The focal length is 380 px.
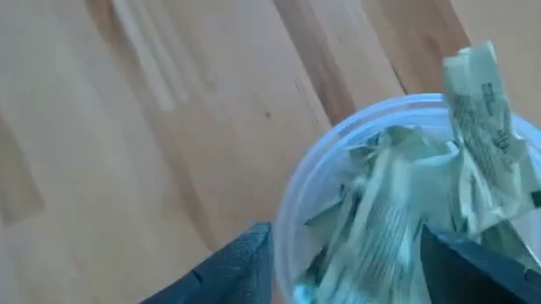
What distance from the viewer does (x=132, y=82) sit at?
0.242 m

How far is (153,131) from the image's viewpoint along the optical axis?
23.9 centimetres

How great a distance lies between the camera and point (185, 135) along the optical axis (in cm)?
23.4

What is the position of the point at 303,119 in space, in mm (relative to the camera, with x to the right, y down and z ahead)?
(20, -18, 218)

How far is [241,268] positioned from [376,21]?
0.177m

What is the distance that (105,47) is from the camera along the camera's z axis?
9.73 inches

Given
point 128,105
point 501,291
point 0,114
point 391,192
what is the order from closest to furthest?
point 501,291
point 391,192
point 128,105
point 0,114

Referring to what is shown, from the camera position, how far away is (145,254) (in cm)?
23.8

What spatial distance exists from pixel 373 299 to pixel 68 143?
0.702 feet

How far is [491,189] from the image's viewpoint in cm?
11.4

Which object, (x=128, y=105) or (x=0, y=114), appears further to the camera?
(x=0, y=114)

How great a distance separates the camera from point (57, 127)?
9.97 inches

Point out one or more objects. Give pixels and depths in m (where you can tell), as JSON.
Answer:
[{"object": "sachets", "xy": [485, 136], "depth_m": 0.114}, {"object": "cup", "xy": [300, 213]}]

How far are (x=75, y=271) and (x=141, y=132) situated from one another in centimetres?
9.8

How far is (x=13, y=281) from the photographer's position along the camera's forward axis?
0.258 metres

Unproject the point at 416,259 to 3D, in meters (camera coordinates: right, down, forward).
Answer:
(0.047, 0.034, 0.115)

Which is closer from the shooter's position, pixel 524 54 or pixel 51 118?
pixel 524 54
